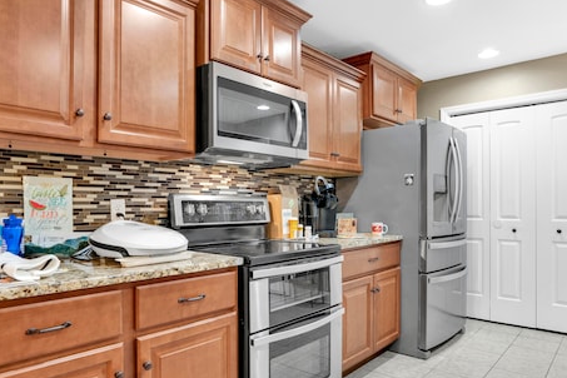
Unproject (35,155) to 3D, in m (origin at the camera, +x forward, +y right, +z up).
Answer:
(1.75, -1.10, 0.15)

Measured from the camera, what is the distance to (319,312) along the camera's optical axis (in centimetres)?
215

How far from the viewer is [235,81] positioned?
2115 mm

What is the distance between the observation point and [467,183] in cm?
394

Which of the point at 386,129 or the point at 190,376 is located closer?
the point at 190,376

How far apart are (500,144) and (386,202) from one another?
148 centimetres

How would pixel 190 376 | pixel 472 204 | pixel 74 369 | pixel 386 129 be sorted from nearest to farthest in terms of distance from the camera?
pixel 74 369 < pixel 190 376 < pixel 386 129 < pixel 472 204

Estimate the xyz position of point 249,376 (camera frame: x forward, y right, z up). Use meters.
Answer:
(1.75, -0.15, -0.84)

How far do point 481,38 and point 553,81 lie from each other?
93 centimetres

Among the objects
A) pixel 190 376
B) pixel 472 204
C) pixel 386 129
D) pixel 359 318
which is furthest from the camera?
pixel 472 204

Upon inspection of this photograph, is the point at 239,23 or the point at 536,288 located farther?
the point at 536,288

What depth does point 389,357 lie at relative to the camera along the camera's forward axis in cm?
300

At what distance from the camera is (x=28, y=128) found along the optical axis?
1.46 meters

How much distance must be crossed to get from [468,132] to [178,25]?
123 inches

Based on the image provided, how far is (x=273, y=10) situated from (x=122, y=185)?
4.38 ft

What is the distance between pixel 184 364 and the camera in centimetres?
155

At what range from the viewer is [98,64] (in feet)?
5.48

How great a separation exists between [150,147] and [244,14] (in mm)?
940

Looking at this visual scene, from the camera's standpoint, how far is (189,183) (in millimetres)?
2389

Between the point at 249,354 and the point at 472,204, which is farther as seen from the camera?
the point at 472,204

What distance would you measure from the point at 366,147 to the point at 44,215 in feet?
7.95

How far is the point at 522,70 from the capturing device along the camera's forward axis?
12.3ft

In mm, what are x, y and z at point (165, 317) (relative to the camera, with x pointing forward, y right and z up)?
(1497, -450, -490)
